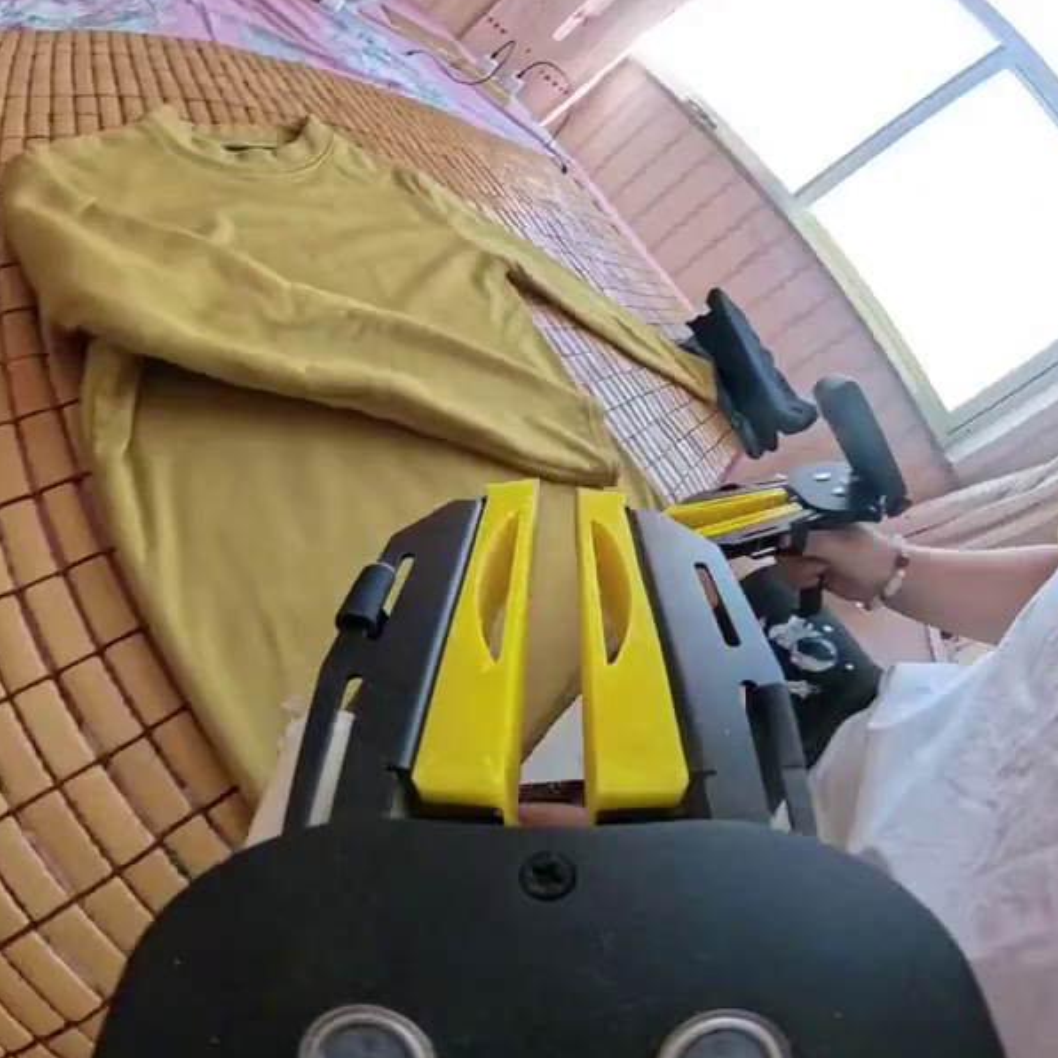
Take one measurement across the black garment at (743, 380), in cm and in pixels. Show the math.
Real size: about 26.5 cm
Opposite edges: (695, 318), (783, 432)
Size in the image = sqrt((783 - 695)^2 + (432 - 318)^2) = 144 px
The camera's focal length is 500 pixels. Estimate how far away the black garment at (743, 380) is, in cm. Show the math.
Distance from the camera = focal length * real size / size in the image = 500 * 26.5 / 144 = 92.0 cm
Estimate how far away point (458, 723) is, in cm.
6.7
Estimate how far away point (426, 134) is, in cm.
63.4
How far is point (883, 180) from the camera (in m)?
1.343
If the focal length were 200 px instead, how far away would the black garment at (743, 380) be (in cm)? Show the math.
Distance from the camera = focal length * real size / size in the image = 200 * 26.5 / 144 = 36.8 cm
